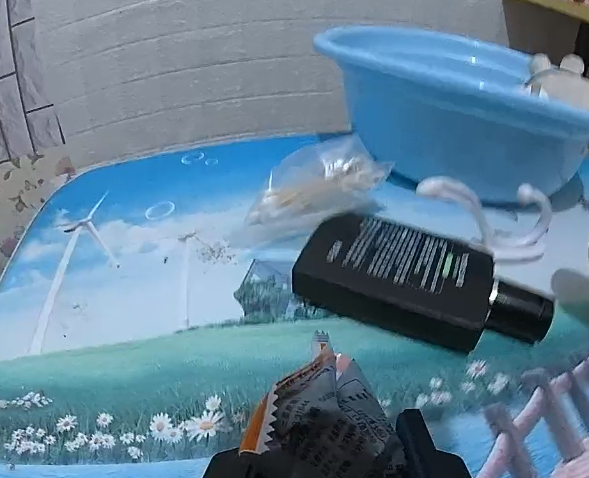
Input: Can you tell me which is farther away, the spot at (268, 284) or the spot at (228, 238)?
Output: the spot at (228, 238)
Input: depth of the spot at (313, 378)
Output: 3.8 inches
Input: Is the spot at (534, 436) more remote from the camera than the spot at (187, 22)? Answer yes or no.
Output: no
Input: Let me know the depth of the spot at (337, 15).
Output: 25.8 inches
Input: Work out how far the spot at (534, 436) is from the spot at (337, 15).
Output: 28.9 inches
